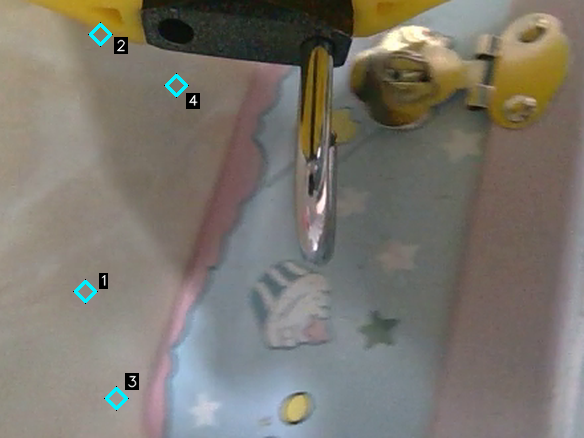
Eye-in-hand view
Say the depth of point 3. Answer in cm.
10.4
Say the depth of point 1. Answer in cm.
9.6
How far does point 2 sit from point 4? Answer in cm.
2.1
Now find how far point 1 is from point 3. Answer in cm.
2.4
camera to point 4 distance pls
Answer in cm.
11.0
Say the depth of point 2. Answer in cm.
9.3
